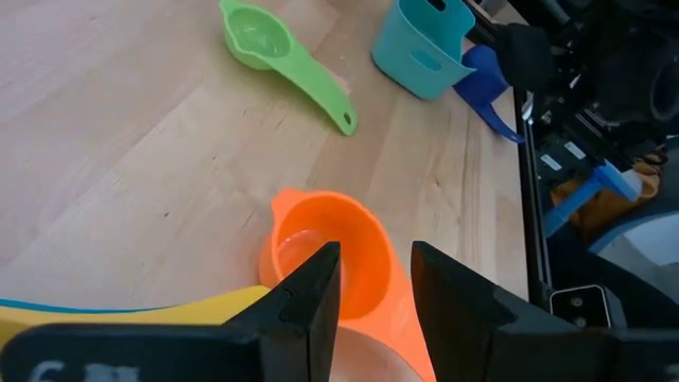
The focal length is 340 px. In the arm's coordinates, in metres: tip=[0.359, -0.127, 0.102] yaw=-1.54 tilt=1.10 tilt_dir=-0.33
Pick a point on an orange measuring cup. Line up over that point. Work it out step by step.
Orange measuring cup: pixel (319, 216)
Where the gripper would land: (253, 328)
Error right in the image ≈ 0.021 m
Error up in the image ≈ 0.060 m
Image right, in the arm's axes = (cos(yaw), sin(yaw)) = (cos(-1.54), sin(-1.54)) = (0.031, -1.000)
Image up, in the arm's axes = (-sin(yaw), cos(yaw)) = (1.000, 0.031)
Move = error right * image right + error up * image up = 0.021 * (0.031, -1.000) + 0.060 * (1.000, 0.031) = (0.061, -0.019) m
New position = tip + move = (0.359, -0.127) + (0.061, -0.019) = (0.420, -0.146) m
Distance to move = sqrt(0.061^2 + (-0.019)^2) = 0.064 m
Lined up to begin with (within 0.02 m)? 0.064 >= 0.02, so no
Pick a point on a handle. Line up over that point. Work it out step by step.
Handle: pixel (298, 67)
Where the gripper would land: (253, 328)
Error right in the image ≈ -0.005 m, after correcting for the viewing angle (in raw pixels, the point is right of the landing spot)
Error up in the image ≈ 0.187 m
Image right, in the arm's axes = (cos(yaw), sin(yaw)) = (cos(-1.54), sin(-1.54)) = (0.031, -1.000)
Image up, in the arm's axes = (-sin(yaw), cos(yaw)) = (1.000, 0.031)
Move = error right * image right + error up * image up = -0.005 * (0.031, -1.000) + 0.187 * (1.000, 0.031) = (0.187, 0.011) m
New position = tip + move = (0.359, -0.127) + (0.187, 0.011) = (0.546, -0.116) m
Distance to move = sqrt(0.187^2 + 0.011^2) = 0.187 m
Lined up to begin with (within 0.02 m)? 0.187 >= 0.02, so no
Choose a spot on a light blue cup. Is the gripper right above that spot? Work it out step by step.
Light blue cup: pixel (418, 44)
Where the gripper would land: (253, 328)
Error right in the image ≈ 0.094 m
Error up in the image ≈ 0.256 m
Image right, in the arm's axes = (cos(yaw), sin(yaw)) = (cos(-1.54), sin(-1.54)) = (0.031, -1.000)
Image up, in the arm's axes = (-sin(yaw), cos(yaw)) = (1.000, 0.031)
Move = error right * image right + error up * image up = 0.094 * (0.031, -1.000) + 0.256 * (1.000, 0.031) = (0.259, -0.086) m
New position = tip + move = (0.359, -0.127) + (0.259, -0.086) = (0.618, -0.213) m
Distance to move = sqrt(0.259^2 + (-0.086)^2) = 0.273 m
Lined up (within 0.02 m)? 0.273 >= 0.02, so no
